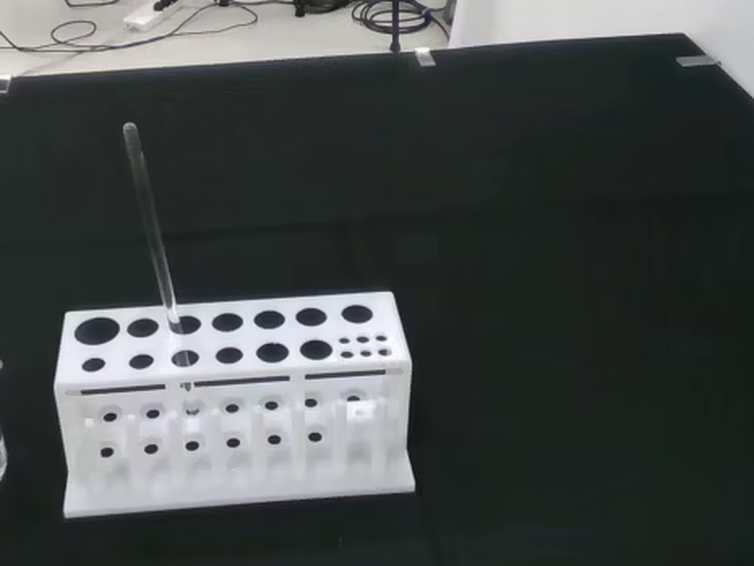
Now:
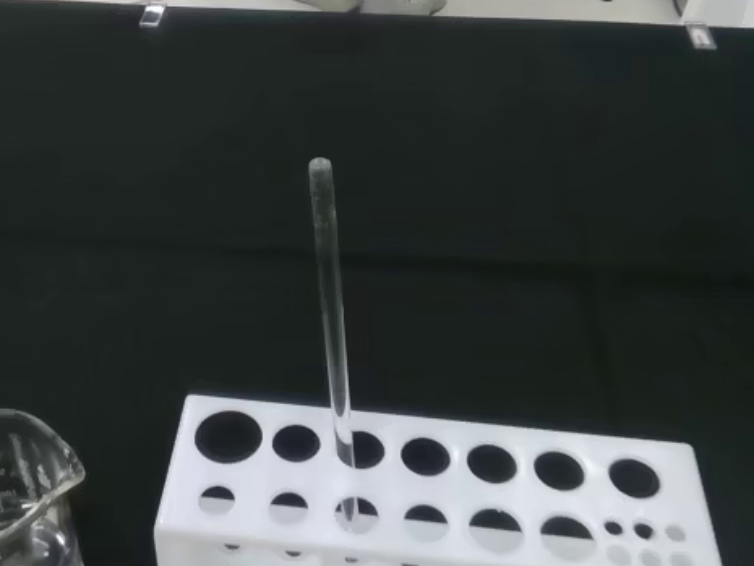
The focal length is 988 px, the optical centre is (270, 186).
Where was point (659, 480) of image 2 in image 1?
[372, 312]
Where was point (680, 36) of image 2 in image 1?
[410, 59]
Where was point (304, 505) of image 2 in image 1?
[151, 359]
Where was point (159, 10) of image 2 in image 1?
[7, 79]
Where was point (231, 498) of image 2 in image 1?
[103, 363]
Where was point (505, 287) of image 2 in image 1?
[289, 240]
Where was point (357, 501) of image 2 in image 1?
[186, 352]
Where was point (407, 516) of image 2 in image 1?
[217, 354]
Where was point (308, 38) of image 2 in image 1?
[131, 88]
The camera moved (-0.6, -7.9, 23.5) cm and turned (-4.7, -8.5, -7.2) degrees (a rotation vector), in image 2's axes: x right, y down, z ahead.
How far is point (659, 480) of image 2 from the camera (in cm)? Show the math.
Match in image 1: (372, 312)
Lens distortion: small
With the camera's turn undone = (372, 312) rotated by (4.7, 8.5, 7.2) degrees = (510, 254)
Disparity in y = 254 − 480 = -226 px
Pixels from centre = 254 − 186 = 68 px
Depth = (focal length × move down − pixels from centre × move ahead) / disparity = (988 × (-7.9) − 68 × 23.5) / (-226) = (-7805.2 − 1598) / (-226) = -9403.2 / (-226) = 41.6 cm
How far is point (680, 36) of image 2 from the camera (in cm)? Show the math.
Match in image 1: (410, 59)
Lens distortion: small
With the camera's turn undone = (410, 59) rotated by (4.7, 8.5, 7.2) degrees = (588, -1)
Disparity in x = 588 − 680 = -92 px
Pixels from centre = 588 − 270 = 318 px
Depth = (focal length × move right − pixels from centre × move ahead) / disparity = (988 × (-0.6) − 318 × 23.5) / (-92) = (-592.8 − 7473) / (-92) = -8065.8 / (-92) = 87.7 cm
